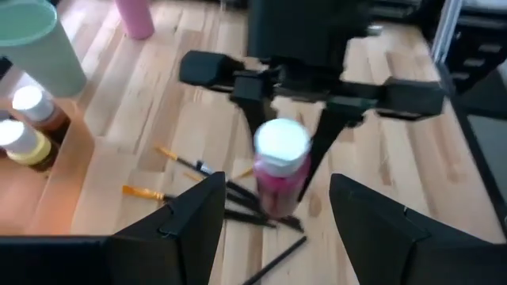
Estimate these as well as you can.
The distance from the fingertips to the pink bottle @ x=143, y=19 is 17.3 inches.
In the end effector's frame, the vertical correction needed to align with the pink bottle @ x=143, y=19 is 4.2 inches up.
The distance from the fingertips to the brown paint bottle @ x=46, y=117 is 11.2 inches.
